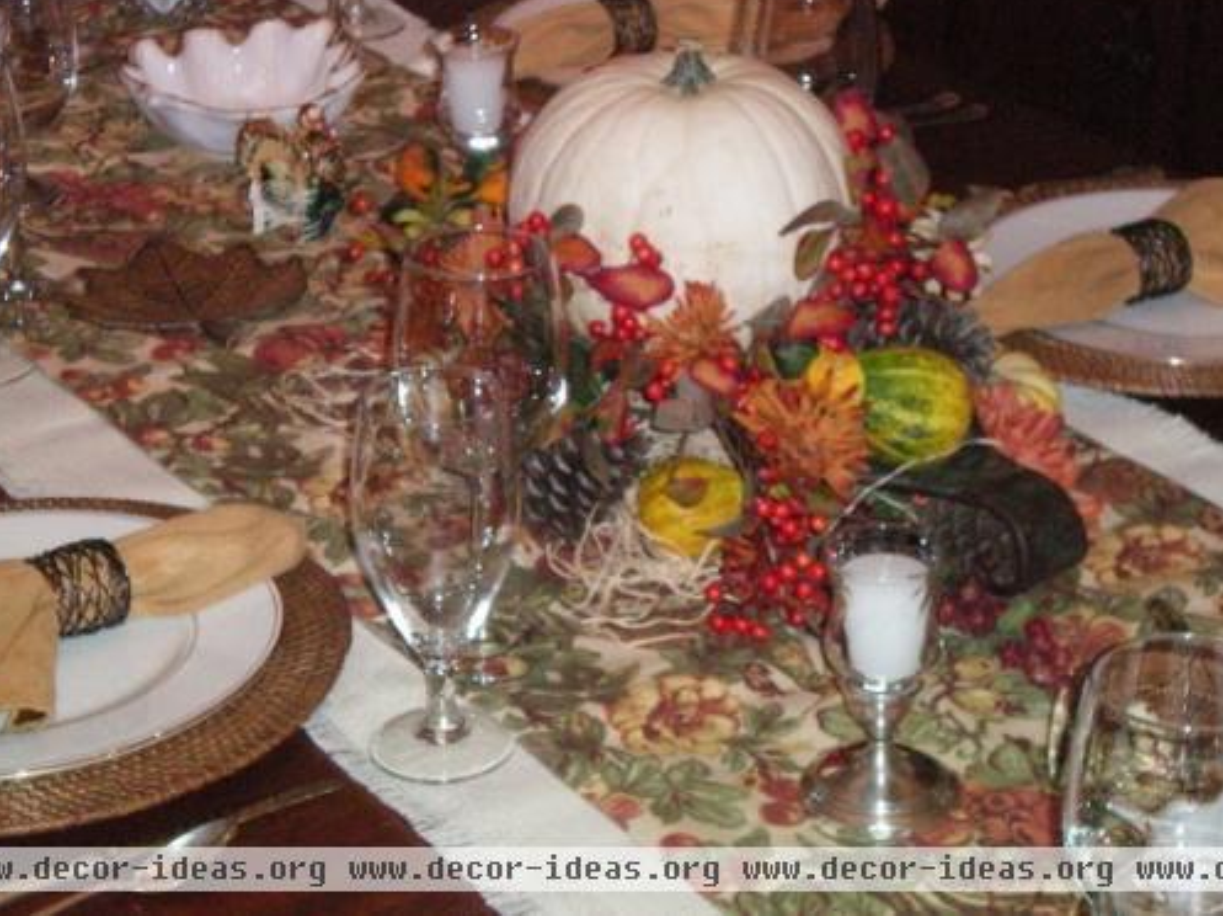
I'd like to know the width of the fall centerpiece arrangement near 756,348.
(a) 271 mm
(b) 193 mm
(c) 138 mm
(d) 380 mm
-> d
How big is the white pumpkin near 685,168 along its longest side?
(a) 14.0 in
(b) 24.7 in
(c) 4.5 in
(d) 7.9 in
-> d
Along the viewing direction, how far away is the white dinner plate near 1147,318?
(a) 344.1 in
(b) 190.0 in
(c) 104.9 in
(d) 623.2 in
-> c
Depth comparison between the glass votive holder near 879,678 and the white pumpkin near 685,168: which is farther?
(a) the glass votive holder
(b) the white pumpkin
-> b
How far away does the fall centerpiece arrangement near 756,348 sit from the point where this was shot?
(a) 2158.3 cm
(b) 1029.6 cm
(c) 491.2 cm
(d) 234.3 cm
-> d
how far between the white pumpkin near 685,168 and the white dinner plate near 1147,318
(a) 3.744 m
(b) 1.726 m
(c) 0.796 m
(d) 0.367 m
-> d
